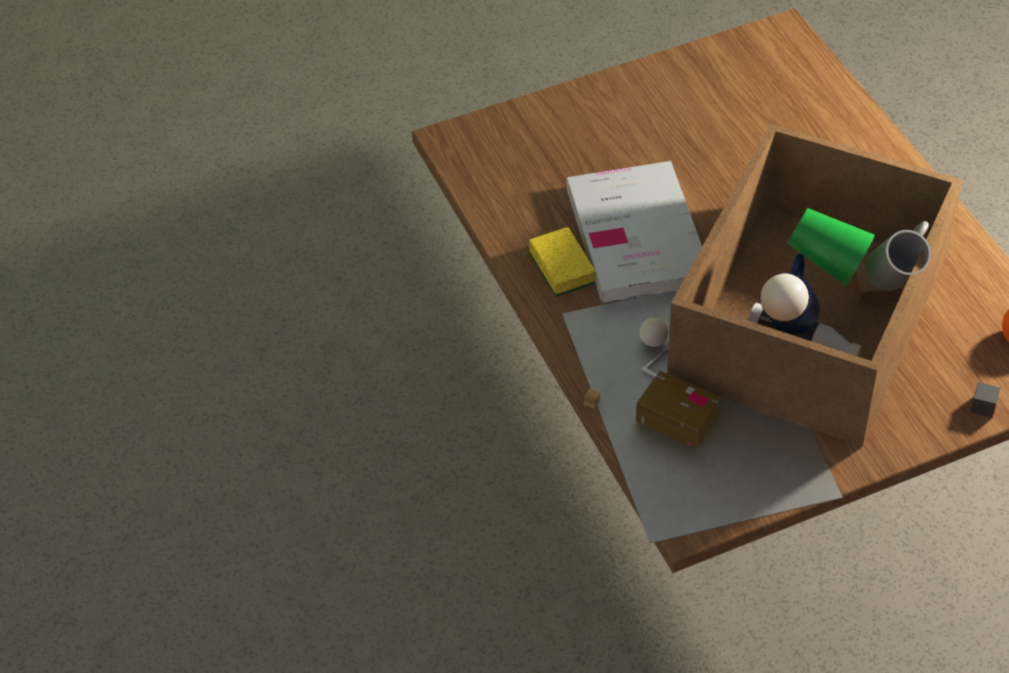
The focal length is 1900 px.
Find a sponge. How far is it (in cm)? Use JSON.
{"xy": [562, 262], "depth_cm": 290.7}
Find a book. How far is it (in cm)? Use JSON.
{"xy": [634, 229], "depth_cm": 295.1}
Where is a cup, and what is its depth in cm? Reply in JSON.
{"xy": [831, 244], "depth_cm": 270.5}
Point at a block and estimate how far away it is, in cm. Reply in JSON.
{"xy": [984, 399], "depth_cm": 270.8}
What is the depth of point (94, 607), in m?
3.279
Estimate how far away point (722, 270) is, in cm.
284.7
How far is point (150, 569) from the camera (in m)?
3.328
